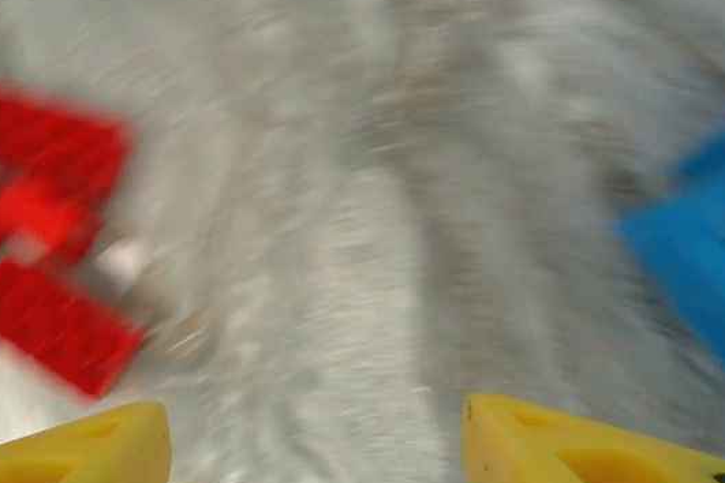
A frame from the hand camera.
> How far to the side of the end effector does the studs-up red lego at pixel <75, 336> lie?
Looks like 3.7 inches left.
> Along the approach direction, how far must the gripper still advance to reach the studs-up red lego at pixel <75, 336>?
Close to 4.1 inches.
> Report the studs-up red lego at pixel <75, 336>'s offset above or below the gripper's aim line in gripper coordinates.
Shift 2.4 inches down.
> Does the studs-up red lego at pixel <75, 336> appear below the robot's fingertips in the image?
No.
